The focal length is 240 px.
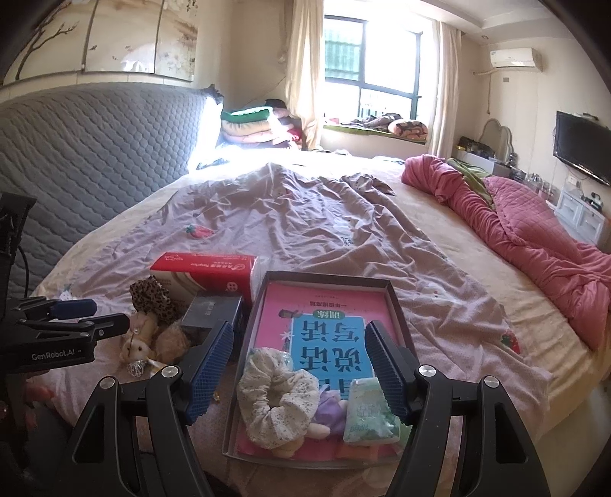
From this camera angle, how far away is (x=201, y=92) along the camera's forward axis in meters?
1.35

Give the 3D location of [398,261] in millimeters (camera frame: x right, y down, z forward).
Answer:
(227, -1, 516)

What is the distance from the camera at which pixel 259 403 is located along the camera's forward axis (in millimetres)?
200

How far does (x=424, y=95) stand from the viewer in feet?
8.03

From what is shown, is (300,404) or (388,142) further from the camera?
(388,142)

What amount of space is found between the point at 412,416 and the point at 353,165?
1.45 m

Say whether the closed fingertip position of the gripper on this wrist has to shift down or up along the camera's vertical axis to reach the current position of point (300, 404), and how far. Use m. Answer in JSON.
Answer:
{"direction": "down", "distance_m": 0.094}

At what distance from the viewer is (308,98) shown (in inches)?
85.41

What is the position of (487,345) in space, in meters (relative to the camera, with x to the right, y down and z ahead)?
(0.323, 0.145, 0.295)

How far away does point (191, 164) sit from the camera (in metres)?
1.24

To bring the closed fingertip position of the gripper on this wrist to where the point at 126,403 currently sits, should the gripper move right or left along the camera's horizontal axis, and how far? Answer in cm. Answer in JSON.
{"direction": "left", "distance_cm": 6.5}

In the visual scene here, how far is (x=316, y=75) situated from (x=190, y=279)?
2704 mm

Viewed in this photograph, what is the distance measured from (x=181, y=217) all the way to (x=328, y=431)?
26.41 inches

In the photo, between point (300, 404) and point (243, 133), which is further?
point (243, 133)

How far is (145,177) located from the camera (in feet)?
2.76

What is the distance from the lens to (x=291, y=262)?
0.49m

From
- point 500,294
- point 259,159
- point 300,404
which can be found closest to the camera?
point 300,404

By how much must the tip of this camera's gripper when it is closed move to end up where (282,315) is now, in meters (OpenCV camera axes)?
(-0.030, 0.046, 0.230)

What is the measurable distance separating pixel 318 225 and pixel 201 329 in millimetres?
449

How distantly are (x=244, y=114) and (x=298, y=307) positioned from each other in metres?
1.86

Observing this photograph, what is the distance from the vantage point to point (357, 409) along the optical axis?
19.8 cm

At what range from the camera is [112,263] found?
418mm

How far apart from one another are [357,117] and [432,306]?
3.55 m

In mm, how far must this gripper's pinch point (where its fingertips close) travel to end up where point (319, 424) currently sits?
144

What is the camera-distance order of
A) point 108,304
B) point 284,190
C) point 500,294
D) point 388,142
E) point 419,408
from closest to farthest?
point 419,408 < point 108,304 < point 500,294 < point 284,190 < point 388,142

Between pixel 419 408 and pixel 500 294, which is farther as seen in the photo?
pixel 500 294

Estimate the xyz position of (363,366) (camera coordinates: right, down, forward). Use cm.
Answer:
(8.5, 14.1, 29.0)
